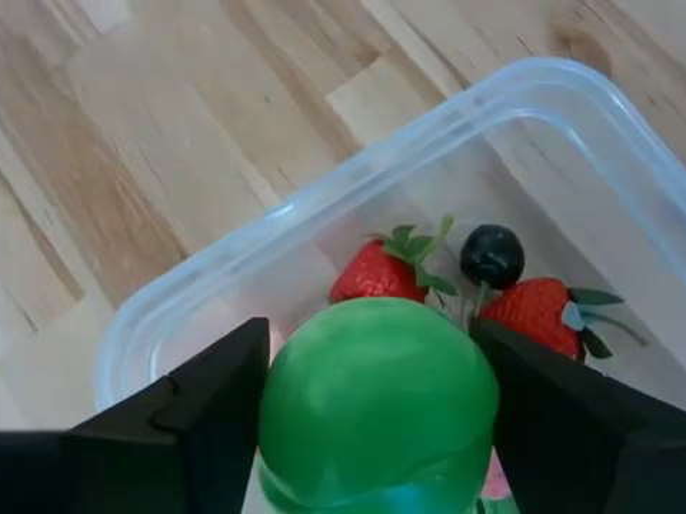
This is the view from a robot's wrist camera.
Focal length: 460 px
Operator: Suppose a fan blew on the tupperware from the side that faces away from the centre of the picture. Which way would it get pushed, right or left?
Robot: Left.
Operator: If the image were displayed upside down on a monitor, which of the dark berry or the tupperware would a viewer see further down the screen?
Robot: The tupperware.
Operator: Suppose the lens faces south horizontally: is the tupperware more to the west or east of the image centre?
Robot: West.
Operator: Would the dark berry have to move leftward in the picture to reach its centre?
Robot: Yes.
